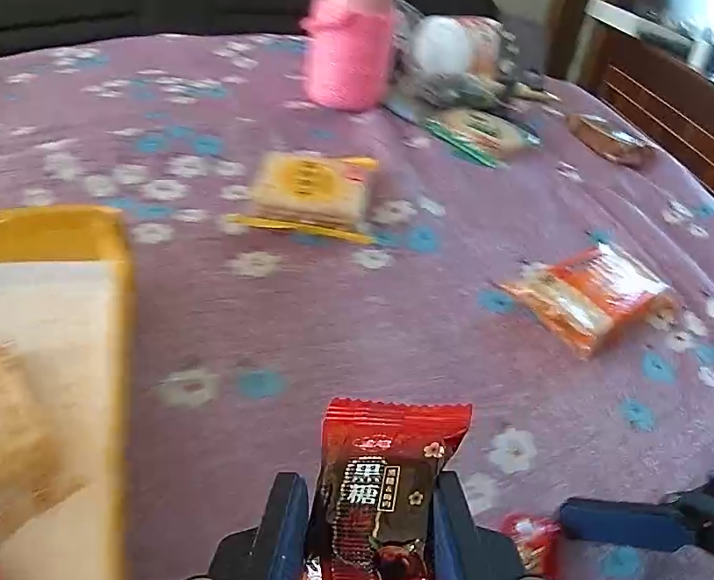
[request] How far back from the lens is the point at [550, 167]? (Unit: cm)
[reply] 48.3 centimetres
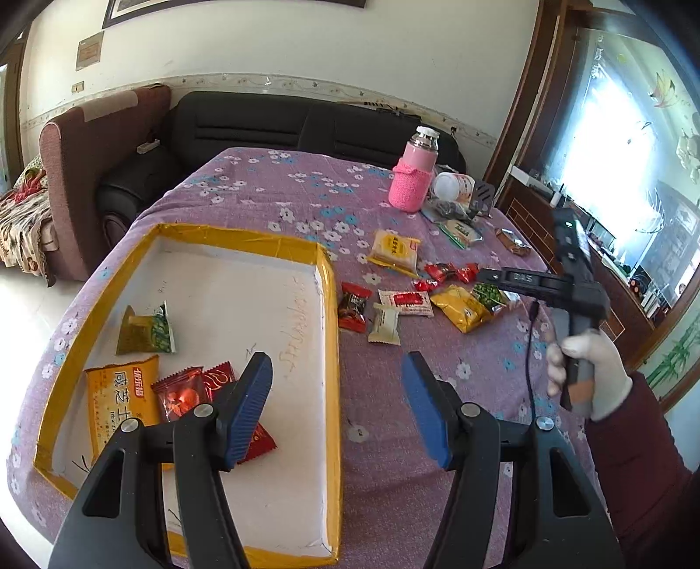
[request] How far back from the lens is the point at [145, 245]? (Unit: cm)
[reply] 26.1 centimetres
